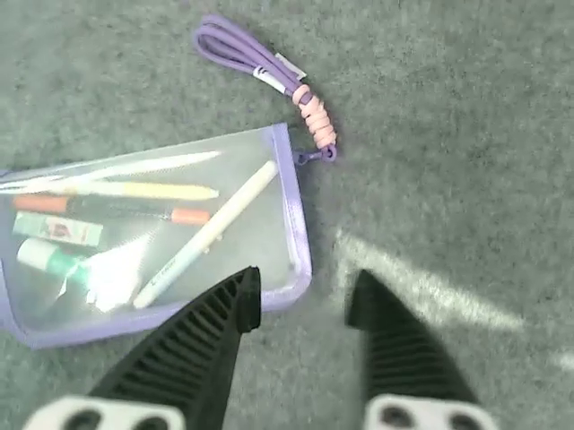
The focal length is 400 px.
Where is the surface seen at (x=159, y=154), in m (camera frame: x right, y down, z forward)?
(-0.101, -0.045, 0.298)

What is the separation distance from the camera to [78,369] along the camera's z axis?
0.29 metres

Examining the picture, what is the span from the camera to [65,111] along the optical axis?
0.982 feet

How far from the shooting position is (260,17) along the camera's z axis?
30.1 cm

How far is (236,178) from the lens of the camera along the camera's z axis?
0.30 metres

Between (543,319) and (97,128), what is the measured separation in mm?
352

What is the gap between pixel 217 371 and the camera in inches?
3.63

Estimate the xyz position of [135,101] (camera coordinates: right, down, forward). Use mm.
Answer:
(-118, -84, 299)

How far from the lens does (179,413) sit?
7.4 centimetres

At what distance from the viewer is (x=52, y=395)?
291 mm

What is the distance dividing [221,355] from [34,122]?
286mm

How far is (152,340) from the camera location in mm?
97

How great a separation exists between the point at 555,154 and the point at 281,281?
221 millimetres

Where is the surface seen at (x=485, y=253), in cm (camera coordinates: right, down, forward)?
(13.7, 2.7, 29.4)

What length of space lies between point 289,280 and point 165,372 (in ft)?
0.68

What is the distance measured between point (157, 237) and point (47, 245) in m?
0.08

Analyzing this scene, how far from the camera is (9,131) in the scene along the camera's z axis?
299 millimetres

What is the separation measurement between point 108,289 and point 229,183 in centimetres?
11.5
